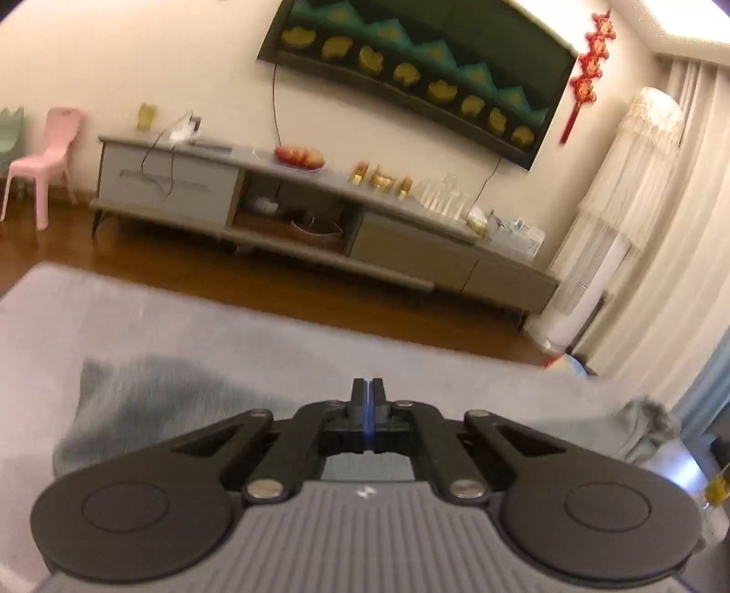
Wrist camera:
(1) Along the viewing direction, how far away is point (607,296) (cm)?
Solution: about 169.7 centimeters
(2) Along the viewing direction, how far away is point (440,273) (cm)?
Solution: about 149.0 centimeters
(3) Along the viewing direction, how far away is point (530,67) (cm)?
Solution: about 120.3 centimeters
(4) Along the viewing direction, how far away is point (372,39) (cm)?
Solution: about 107.3 centimeters
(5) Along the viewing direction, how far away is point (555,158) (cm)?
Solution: about 160.1 centimeters
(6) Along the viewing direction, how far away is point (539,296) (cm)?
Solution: about 169.6 centimeters
